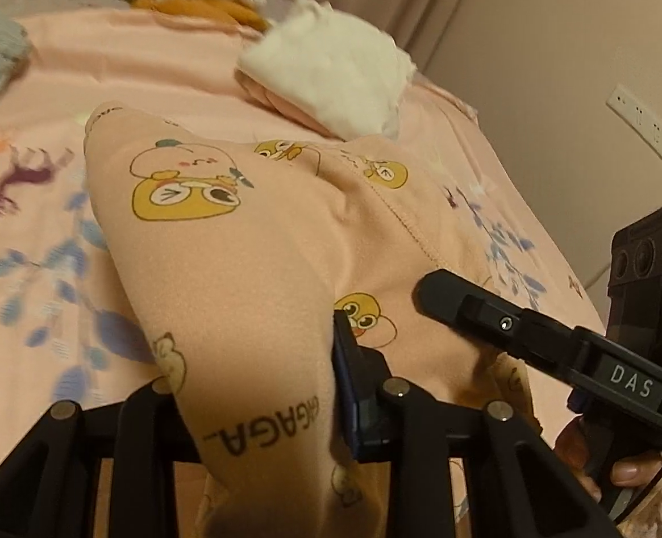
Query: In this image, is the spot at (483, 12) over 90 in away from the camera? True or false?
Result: False.
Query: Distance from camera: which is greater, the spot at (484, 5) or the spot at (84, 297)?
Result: spot at (484, 5)
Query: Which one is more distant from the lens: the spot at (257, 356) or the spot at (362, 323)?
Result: spot at (362, 323)
